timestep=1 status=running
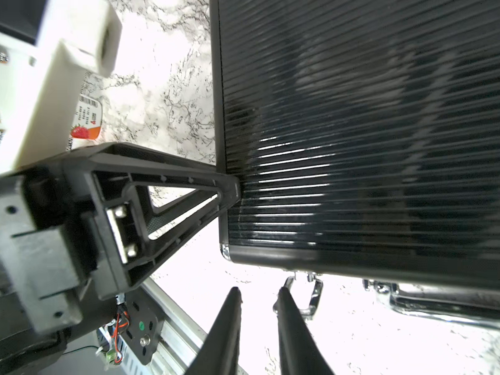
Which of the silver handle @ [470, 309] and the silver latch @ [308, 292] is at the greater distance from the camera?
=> silver latch
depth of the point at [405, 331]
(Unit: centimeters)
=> 14.0
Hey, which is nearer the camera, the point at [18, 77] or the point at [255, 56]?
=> point at [18, 77]
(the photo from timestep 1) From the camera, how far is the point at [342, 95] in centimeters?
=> 11.4
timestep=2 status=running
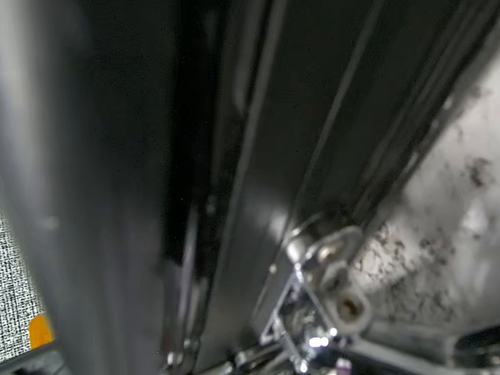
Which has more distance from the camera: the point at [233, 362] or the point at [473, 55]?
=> point at [233, 362]
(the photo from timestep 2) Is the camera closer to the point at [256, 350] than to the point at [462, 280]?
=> no
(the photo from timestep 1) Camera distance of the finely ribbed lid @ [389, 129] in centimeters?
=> 10.3
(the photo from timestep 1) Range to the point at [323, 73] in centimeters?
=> 12.0
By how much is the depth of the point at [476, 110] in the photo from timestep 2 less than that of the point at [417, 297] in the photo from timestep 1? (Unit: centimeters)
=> 7.9
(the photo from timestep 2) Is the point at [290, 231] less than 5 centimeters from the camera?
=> no
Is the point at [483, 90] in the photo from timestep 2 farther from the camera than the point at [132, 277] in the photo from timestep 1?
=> no
